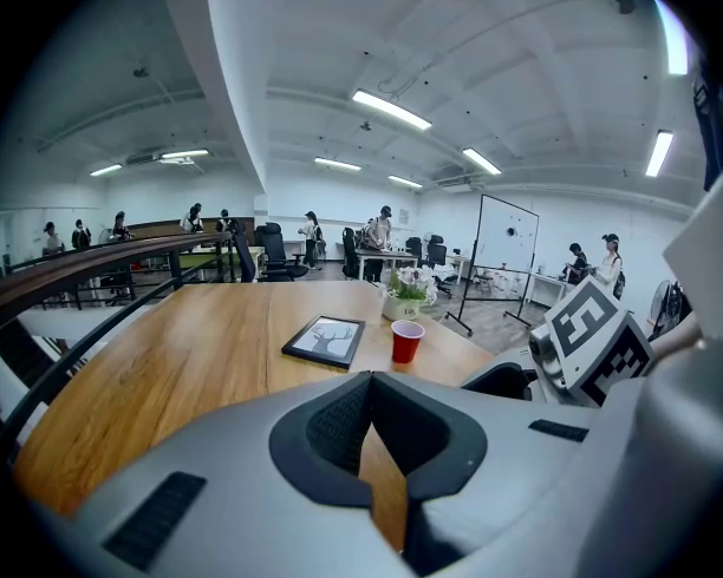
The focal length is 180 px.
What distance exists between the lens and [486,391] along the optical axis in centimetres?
17.8

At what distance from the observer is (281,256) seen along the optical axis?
8.717 ft

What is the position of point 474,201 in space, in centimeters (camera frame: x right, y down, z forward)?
(351.3, -276.9, 465.4)

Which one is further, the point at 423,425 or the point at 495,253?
the point at 495,253

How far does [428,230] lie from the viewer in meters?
6.018

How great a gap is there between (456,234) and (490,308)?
10.119 ft

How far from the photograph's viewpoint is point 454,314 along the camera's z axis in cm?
267.6

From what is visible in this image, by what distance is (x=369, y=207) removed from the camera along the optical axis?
582.4cm

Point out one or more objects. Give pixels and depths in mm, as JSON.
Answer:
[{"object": "red cup", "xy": [405, 342], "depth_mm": 350}]

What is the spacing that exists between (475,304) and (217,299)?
3.817 metres

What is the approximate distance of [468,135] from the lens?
9.073 ft

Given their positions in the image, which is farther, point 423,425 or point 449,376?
point 449,376

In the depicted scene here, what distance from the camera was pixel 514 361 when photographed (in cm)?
15.2

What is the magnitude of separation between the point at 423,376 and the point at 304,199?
232.72 inches

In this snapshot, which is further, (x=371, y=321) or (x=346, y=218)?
(x=346, y=218)

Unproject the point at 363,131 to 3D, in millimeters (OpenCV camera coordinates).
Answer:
(9, -3651, 3318)

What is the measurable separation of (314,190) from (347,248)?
343.8 centimetres

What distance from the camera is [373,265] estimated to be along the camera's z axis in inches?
129.23
